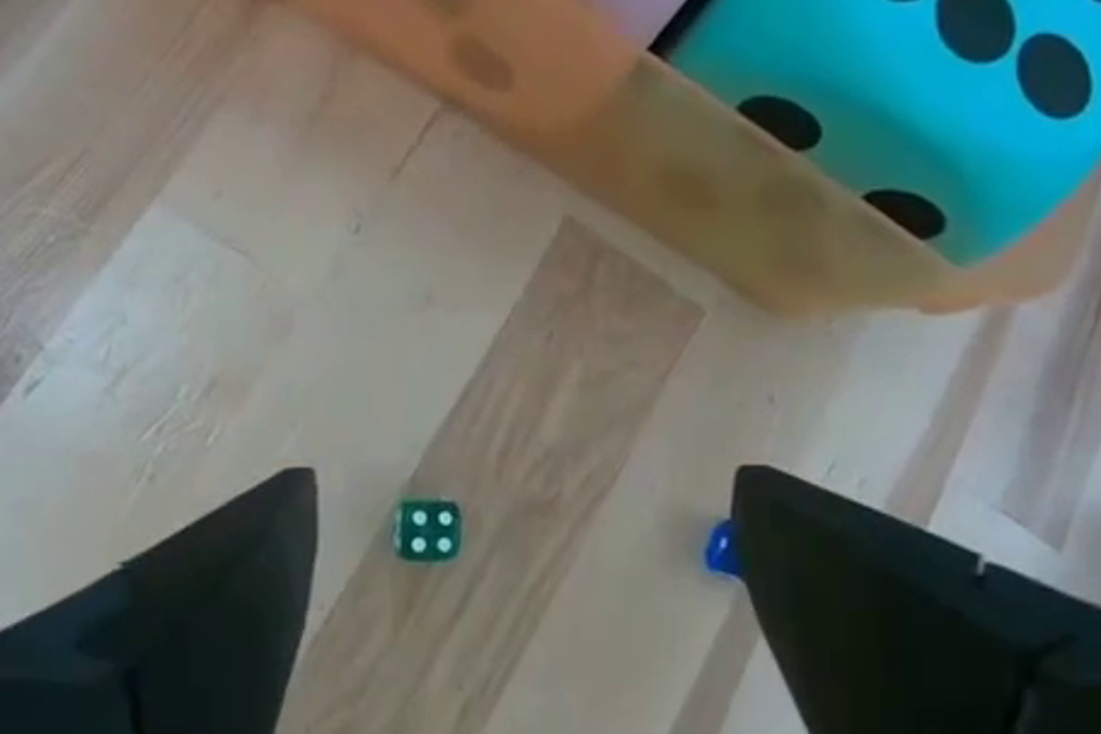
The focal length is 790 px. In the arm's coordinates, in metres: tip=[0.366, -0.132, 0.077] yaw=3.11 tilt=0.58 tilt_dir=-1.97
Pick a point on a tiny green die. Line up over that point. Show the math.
Tiny green die: pixel (429, 529)
Going straight down, the gripper lands at: (437, 499)
Gap right in the picture ~ -0.002 m
Gap up in the picture ~ -0.006 m
Picture right, in the arm's axes = (cos(yaw), sin(yaw)) = (cos(3.11), sin(3.11)) = (-1.000, 0.032)
Picture up, in the arm's axes = (-sin(yaw), cos(yaw)) = (-0.032, -1.000)
Move = gap right * picture right + gap up * picture up = -0.002 * (-1.000, 0.032) + (-0.006) * (-0.032, -1.000) = (0.002, 0.006) m
Goal = tip + move = (0.366, -0.132) + (0.002, 0.006) = (0.368, -0.126) m
Distance to move = sqrt(0.002**2 + 0.006**2) = 0.006 m
Lined up to begin with (within 0.02 m)? 0.006 < 0.02, so yes
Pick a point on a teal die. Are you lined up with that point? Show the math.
Teal die: pixel (925, 42)
Going straight down, the gripper lands at: (437, 499)
Gap right in the picture ~ 0.075 m
Gap up in the picture ~ 0.080 m
Picture right, in the arm's axes = (cos(yaw), sin(yaw)) = (cos(3.11), sin(3.11)) = (-1.000, 0.032)
Picture up, in the arm's axes = (-sin(yaw), cos(yaw)) = (-0.032, -1.000)
Move = gap right * picture right + gap up * picture up = 0.075 * (-1.000, 0.032) + 0.080 * (-0.032, -1.000) = (-0.078, -0.078) m
Goal = tip + move = (0.366, -0.132) + (-0.078, -0.078) = (0.288, -0.210) m
Distance to move = sqrt((-0.078)**2 + (-0.078)**2) = 0.110 m
Lined up (within 0.02 m)? 0.110 >= 0.02, so no
